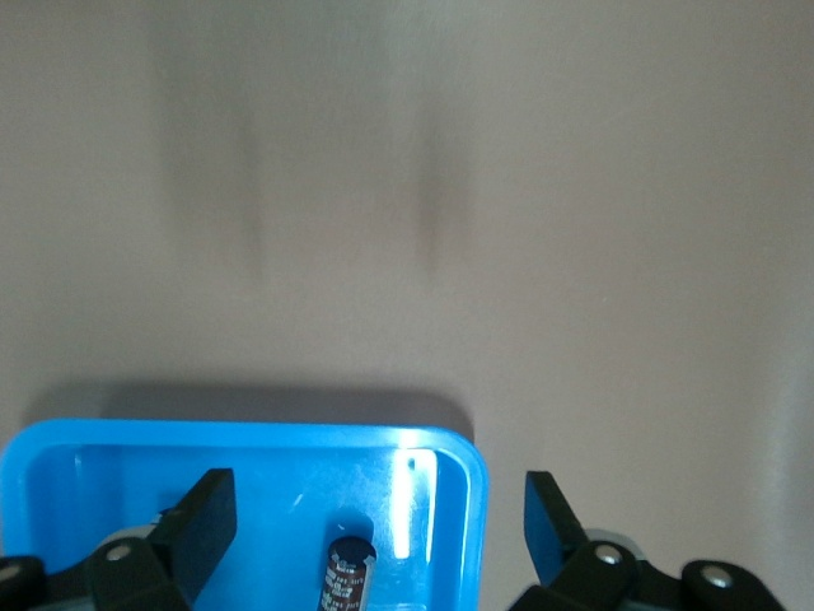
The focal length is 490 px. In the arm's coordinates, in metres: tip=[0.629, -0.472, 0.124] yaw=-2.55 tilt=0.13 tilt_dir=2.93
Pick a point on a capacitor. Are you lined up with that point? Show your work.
Capacitor: pixel (347, 573)
Where the gripper would land: (373, 374)
Gap right in the picture ≈ -0.018 m
Gap up in the picture ≈ -0.109 m
Picture right, in the arm's axes = (cos(yaw), sin(yaw)) = (cos(-2.55), sin(-2.55)) = (-0.830, -0.558)
Picture up, in the arm's axes = (-sin(yaw), cos(yaw)) = (0.558, -0.830)
Move = gap right × picture right + gap up × picture up = -0.018 × (-0.830, -0.558) + (-0.109) × (0.558, -0.830) = (-0.046, 0.101) m
Target = tip + move = (0.629, -0.472) + (-0.046, 0.101) = (0.583, -0.371) m
Length of the move = √((-0.046)² + 0.101²) = 0.111 m
Lined up (within 0.02 m)? 0.111 ≥ 0.02, so no
